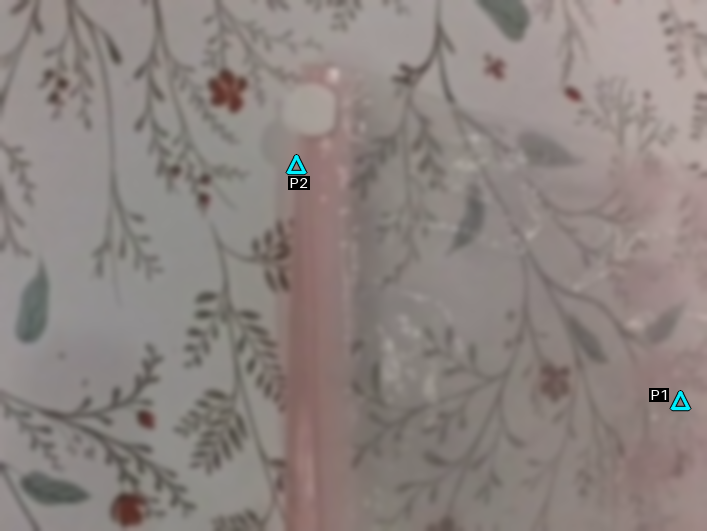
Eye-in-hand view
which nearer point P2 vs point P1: point P2
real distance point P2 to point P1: 20 centimetres
